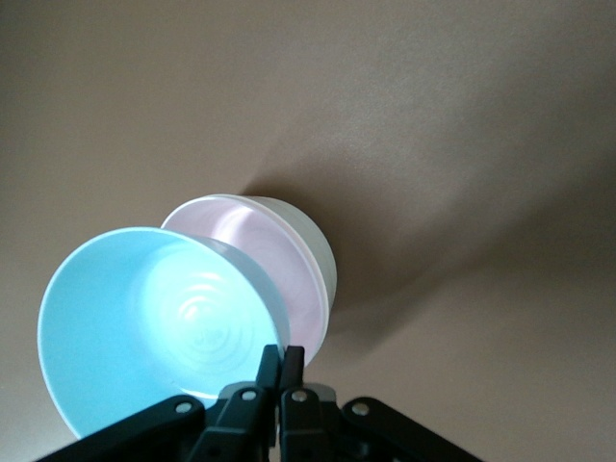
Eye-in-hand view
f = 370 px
- From where this photo was taken, how far away is the point at x=314, y=251? Use a full sentence.
- The point at x=314, y=251 is at a depth of 20.3 centimetres.
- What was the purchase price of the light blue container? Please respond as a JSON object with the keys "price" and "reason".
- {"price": null, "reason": "The price cannot be determined from the photo."}
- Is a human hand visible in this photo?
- No, none is visible.
- Tell me the distance from the viewpoint to point x=130, y=260. Use a full sentence.
- Along the camera's viewing axis, point x=130, y=260 is 18.3 centimetres out.
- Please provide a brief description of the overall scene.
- Two round, open containers, one light blue and one pale pinkish white, are close together against a plain beige-grey background. A black gripper is visible at the bottom of the view, and soft shadows extend to the right of the containers.
